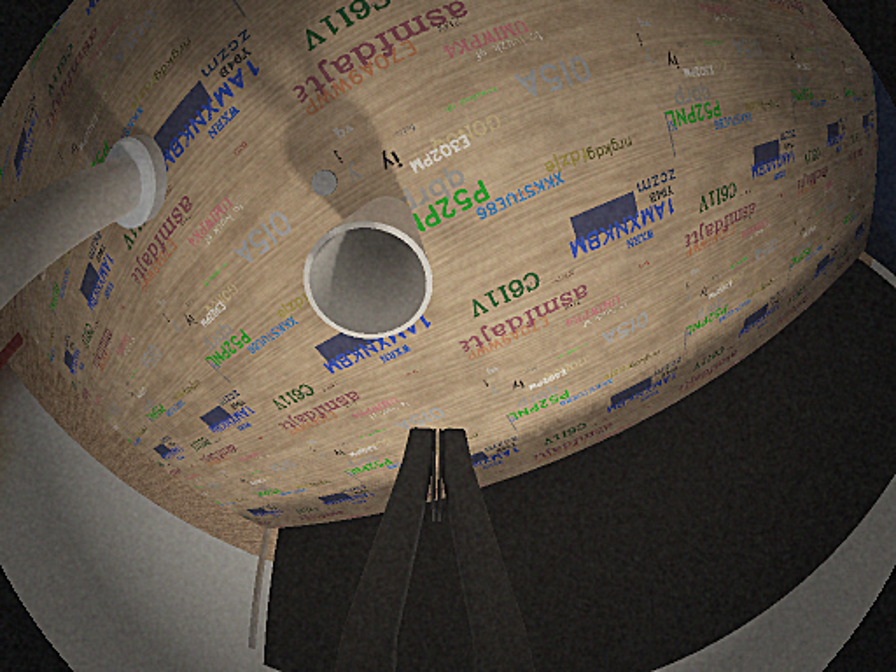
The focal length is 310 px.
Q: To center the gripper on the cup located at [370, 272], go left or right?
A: Left.
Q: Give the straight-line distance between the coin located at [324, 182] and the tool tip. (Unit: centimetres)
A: 20.0 centimetres.
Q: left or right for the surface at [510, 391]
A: Right.
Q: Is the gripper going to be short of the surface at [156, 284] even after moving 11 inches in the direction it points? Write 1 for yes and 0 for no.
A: 0
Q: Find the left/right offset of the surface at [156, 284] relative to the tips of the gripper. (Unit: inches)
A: 12.2 inches left.
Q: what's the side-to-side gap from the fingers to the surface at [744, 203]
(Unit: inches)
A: 14.1 inches right.
